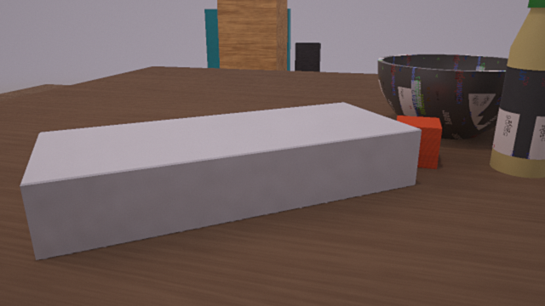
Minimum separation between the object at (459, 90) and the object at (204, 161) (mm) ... 59
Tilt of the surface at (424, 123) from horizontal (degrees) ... 1
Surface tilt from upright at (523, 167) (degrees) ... 0
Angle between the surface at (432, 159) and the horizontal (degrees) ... 90
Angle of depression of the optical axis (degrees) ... 19
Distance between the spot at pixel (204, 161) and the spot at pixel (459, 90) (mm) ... 243
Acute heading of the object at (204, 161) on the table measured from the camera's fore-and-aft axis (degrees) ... 67
